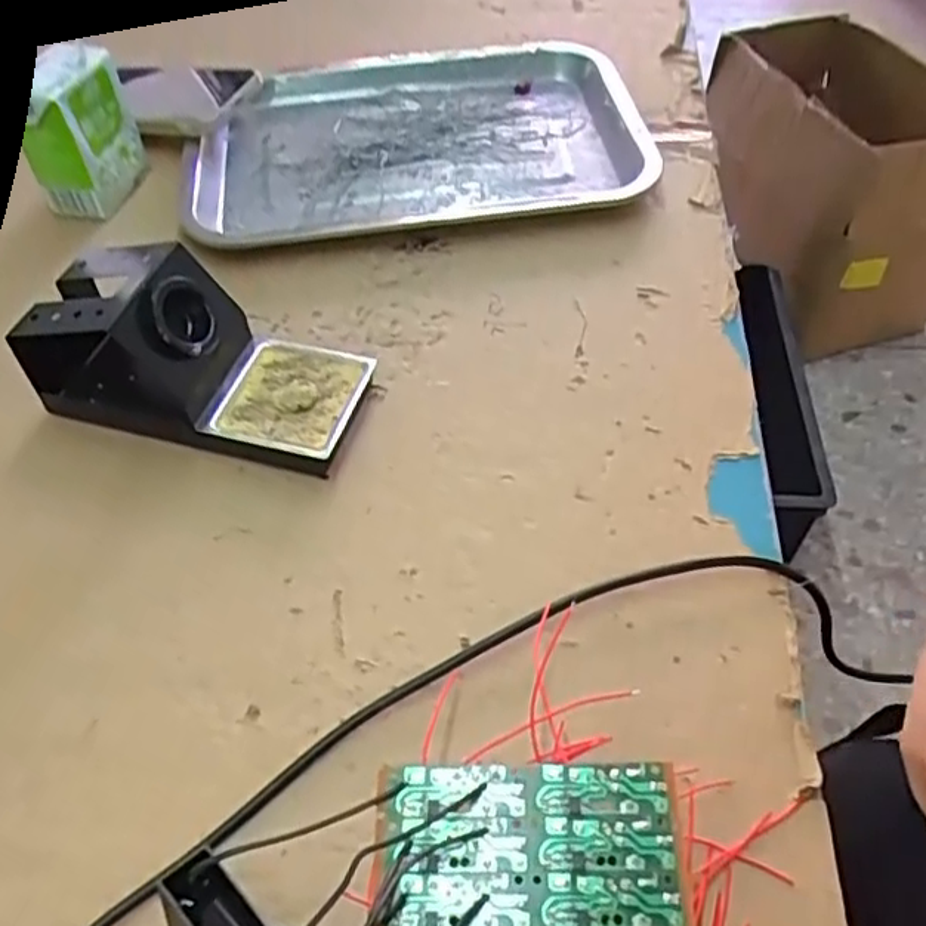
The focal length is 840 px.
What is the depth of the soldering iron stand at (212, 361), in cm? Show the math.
Edge pixels: (23, 314), (366, 394)
Actual size ≈ 17.7 cm
Size in pixels = sqrt((366 - 23)^2 + (394 - 314)^2) = 352 px
Distance = focal length * actual size / size in pixels = 840 * 17.7 / 352 = 42.2 cm
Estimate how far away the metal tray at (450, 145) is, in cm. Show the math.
Edge pixels: (182, 169), (641, 115)
Actual size ≈ 32.2 cm
Size in pixels = sqrt((641 - 182)^2 + (169 - 115)^2) = 462 px
Distance = focal length * actual size / size in pixels = 840 * 32.2 / 462 = 58.5 cm
